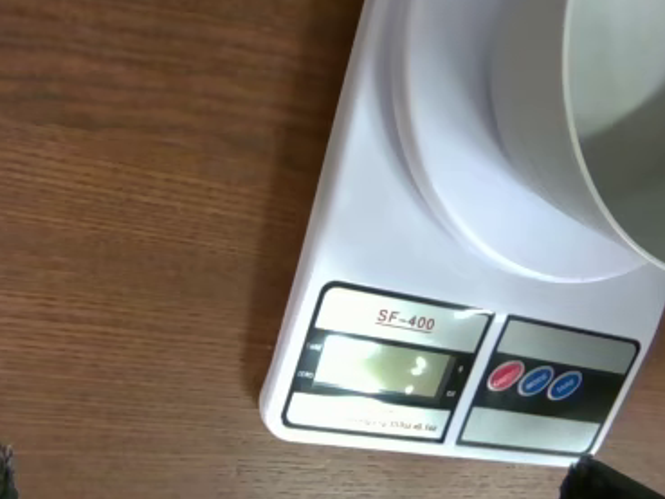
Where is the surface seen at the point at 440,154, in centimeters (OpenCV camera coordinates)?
(3.2, -2.9, 18.1)

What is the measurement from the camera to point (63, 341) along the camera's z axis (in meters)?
0.187

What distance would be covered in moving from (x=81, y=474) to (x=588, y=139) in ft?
0.666

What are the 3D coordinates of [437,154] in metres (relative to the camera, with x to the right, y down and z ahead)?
(0.031, -0.029, 0.181)

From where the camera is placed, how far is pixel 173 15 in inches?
7.22

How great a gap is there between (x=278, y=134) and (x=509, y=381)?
0.128 m

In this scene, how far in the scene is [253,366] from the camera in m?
0.211

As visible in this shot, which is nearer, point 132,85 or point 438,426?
point 132,85

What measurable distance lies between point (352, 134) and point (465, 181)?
0.125 feet

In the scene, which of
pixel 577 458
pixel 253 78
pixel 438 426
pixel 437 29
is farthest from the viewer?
pixel 577 458

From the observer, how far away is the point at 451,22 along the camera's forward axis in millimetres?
173

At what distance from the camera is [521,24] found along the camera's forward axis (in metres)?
0.152

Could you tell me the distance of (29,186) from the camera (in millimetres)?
176

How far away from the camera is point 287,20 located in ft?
0.643

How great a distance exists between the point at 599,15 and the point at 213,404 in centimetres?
17.9

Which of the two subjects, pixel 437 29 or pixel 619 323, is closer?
pixel 437 29

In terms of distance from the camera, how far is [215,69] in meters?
0.190

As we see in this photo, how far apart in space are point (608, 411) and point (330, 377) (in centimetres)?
12.8

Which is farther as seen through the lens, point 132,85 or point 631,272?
point 631,272

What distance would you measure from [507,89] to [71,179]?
13.2cm

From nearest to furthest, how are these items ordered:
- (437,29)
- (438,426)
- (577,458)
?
1. (437,29)
2. (438,426)
3. (577,458)

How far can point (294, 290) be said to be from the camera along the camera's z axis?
7.66 inches

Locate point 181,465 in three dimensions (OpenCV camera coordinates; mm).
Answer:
(-56, 79, 207)
